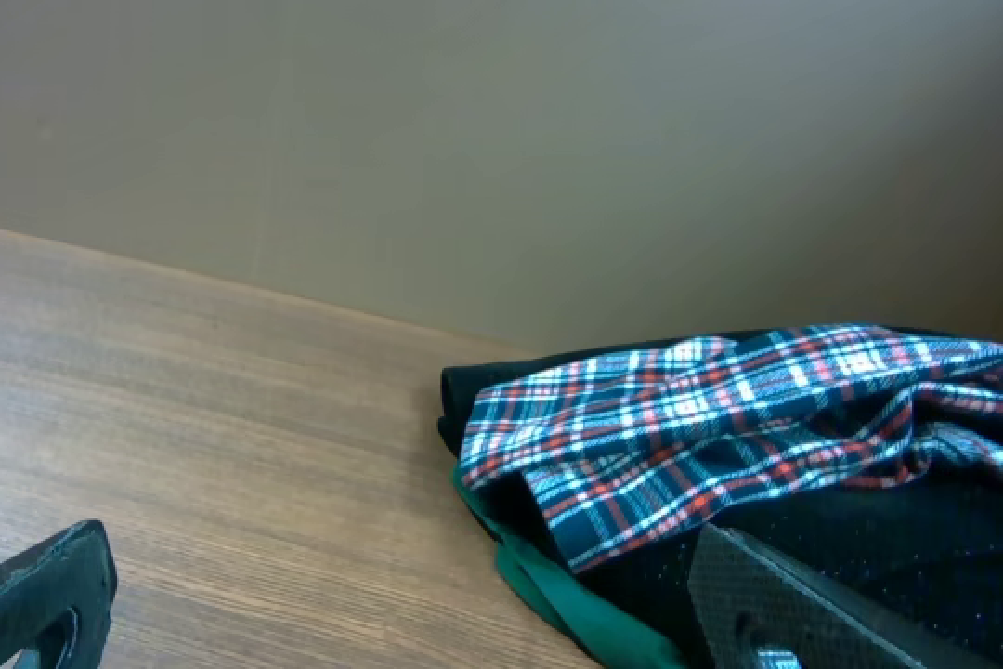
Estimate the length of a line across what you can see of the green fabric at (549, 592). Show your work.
Physical size ≈ 2.6 cm
Edges: (535, 610), (565, 572)
Size in the image = √((565 - 535)² + (610 - 572)²) = 48 px
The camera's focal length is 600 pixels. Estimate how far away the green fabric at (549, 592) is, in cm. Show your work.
Distance from the camera = focal length · physical size / size in the image = 600 · 2.6 / 48 = 32.5 cm
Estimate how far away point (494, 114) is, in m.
0.534
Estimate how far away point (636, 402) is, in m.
0.350
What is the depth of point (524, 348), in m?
0.629
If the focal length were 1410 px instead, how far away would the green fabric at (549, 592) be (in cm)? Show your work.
Distance from the camera = focal length · physical size / size in the image = 1410 · 2.6 / 48 = 76.4 cm
